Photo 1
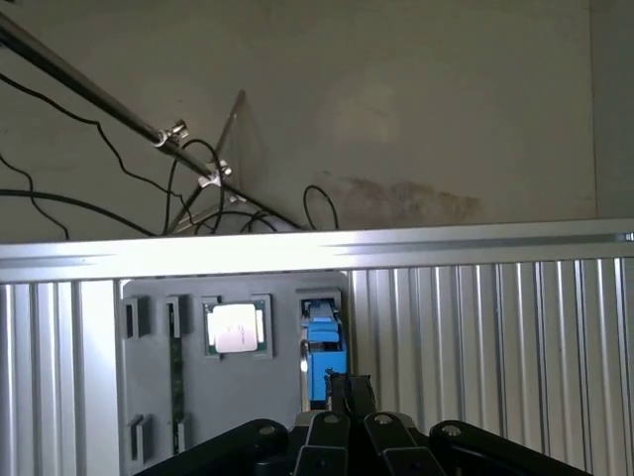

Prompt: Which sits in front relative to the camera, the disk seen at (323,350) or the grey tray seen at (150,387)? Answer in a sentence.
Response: The disk is closest.

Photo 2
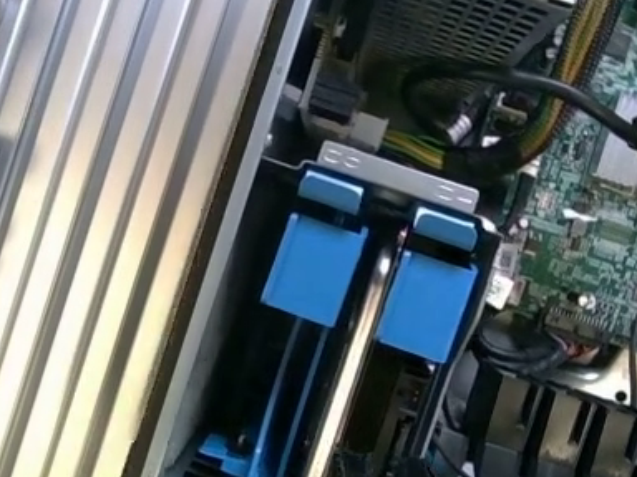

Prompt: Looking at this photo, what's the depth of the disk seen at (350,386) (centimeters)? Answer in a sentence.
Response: The disk seen at (350,386) sits about 18 centimeters away.

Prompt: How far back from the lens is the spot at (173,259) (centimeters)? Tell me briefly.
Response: Roughly 34 centimeters.

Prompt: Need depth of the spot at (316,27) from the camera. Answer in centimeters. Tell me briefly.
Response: About 19 centimeters.

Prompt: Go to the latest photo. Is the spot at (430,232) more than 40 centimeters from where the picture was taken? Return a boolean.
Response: False

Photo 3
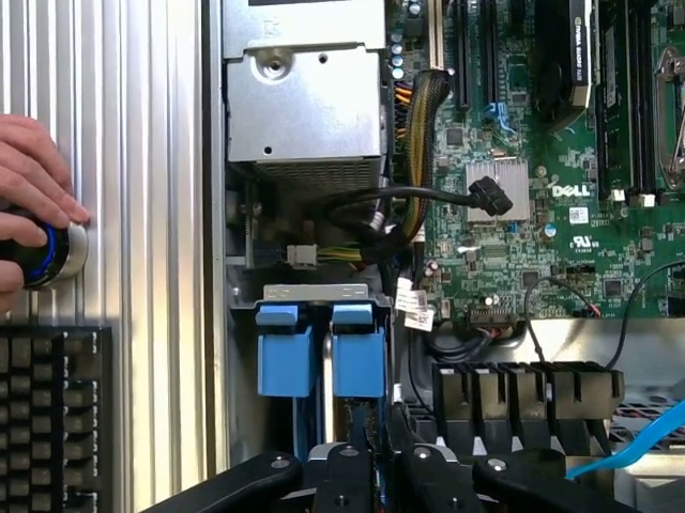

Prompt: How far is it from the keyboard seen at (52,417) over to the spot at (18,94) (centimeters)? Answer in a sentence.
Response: My estimate is 27 centimeters.

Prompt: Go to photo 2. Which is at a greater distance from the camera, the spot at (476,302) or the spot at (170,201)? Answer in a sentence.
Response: The spot at (170,201) lies farther out.

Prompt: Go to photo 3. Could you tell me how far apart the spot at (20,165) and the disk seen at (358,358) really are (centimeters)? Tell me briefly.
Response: About 29 centimeters apart.

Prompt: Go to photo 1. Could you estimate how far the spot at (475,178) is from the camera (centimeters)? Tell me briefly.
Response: Somewhere near 124 centimeters.

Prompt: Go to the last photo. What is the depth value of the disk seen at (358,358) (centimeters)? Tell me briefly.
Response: About 18 centimeters from the camera.

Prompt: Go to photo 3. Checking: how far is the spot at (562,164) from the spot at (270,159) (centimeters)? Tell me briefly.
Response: Best guess: 24 centimeters.

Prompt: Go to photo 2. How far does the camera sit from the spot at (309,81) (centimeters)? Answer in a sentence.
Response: The depth is 19 centimeters.

